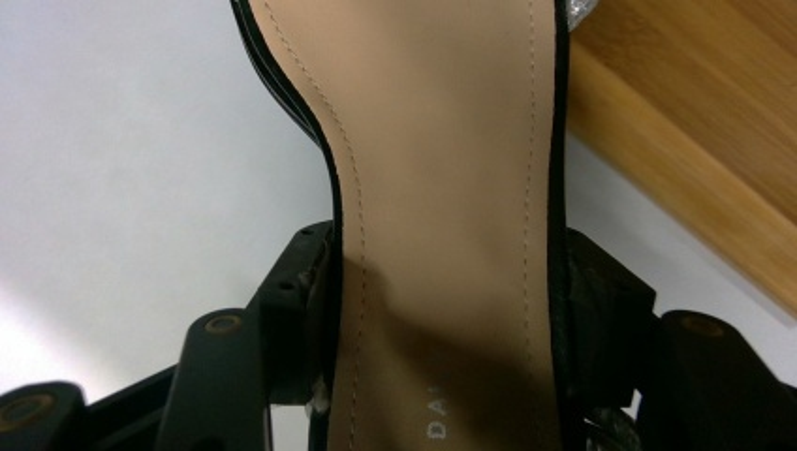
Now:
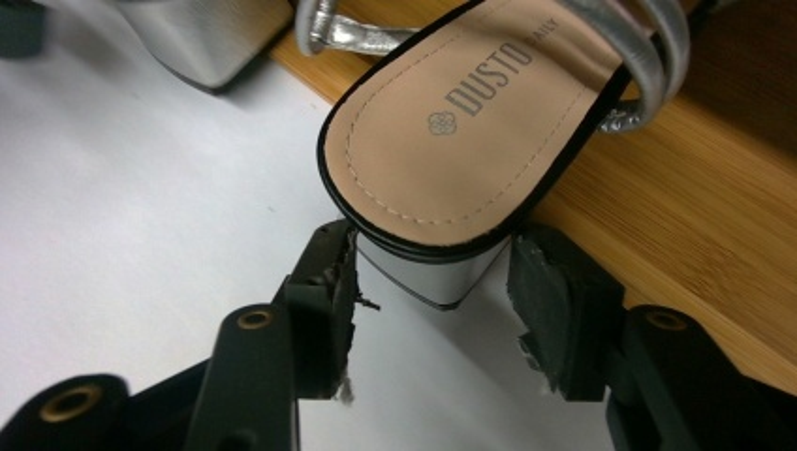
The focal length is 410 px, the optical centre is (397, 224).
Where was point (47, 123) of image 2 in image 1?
out of view
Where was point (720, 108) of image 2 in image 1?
out of view
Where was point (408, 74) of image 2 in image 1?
out of view
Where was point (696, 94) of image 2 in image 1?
out of view
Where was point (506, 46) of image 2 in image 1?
out of view
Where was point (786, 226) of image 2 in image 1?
out of view
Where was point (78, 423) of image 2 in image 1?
on the gripper
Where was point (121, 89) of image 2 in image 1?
out of view
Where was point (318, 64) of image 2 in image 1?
out of view
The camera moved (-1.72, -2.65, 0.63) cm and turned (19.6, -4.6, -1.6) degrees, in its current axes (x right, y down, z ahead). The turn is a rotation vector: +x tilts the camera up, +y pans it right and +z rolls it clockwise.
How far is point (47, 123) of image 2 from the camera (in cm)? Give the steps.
In image 1: out of view, so can't triangulate
Estimated depth ≈ 18.2 cm
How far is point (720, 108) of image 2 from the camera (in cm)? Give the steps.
In image 1: out of view, so can't triangulate
Estimated depth ≈ 14.6 cm
